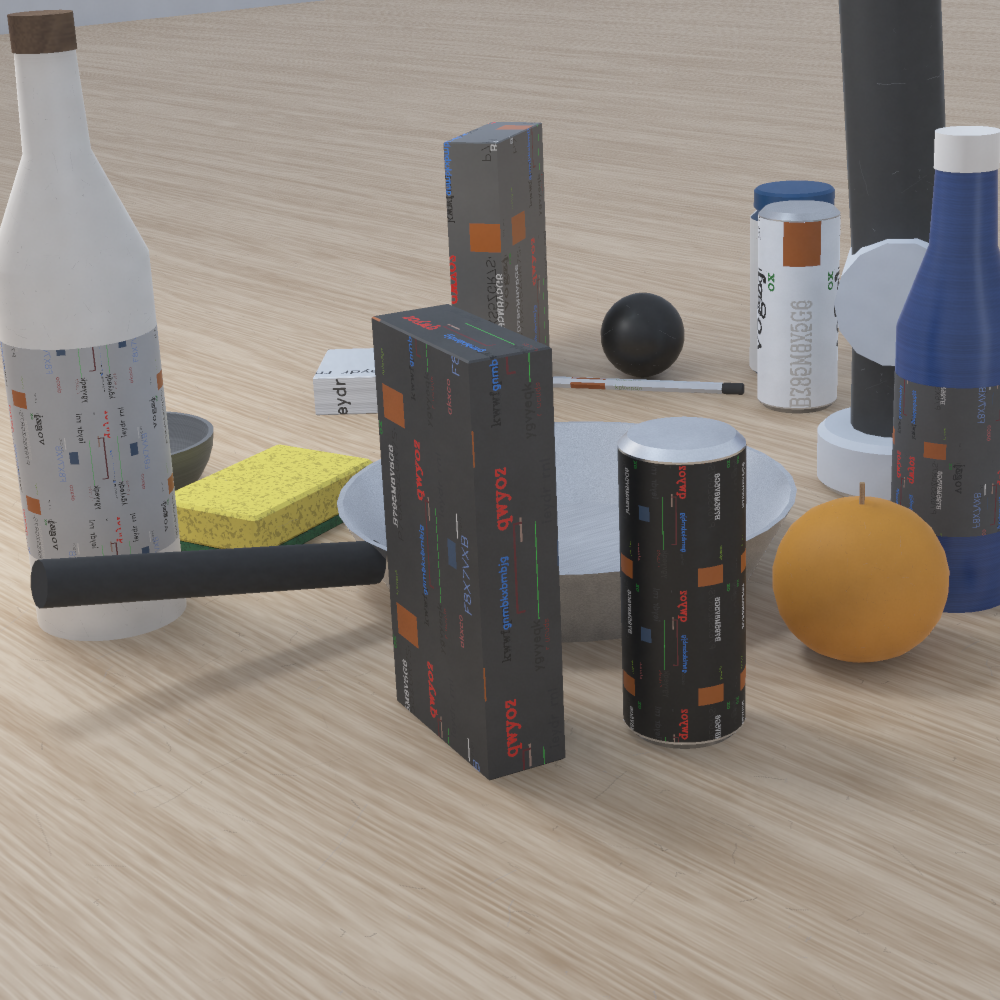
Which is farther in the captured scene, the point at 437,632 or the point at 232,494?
the point at 232,494

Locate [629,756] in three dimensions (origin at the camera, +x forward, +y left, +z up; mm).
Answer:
(785, -55, -109)

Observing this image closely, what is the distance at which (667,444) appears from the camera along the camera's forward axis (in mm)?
752

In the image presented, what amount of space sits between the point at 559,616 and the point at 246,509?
30.2 centimetres

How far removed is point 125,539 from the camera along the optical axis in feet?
2.991

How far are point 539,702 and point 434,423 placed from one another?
0.125 metres

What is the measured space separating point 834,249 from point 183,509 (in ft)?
1.514

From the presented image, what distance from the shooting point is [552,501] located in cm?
74.5

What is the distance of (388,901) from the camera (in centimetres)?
68.6

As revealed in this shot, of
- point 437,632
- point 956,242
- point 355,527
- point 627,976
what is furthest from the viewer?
point 355,527

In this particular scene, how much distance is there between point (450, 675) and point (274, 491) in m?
0.288

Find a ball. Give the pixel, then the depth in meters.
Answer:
(642,334), 1.296 meters

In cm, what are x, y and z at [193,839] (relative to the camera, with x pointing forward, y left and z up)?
(73.5, 12.1, -13.4)

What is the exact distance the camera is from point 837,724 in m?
0.805

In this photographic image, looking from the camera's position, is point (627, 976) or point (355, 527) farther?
point (355, 527)

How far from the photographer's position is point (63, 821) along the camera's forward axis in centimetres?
75.3

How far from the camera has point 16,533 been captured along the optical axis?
3.535 feet

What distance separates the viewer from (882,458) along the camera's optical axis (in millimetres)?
1051
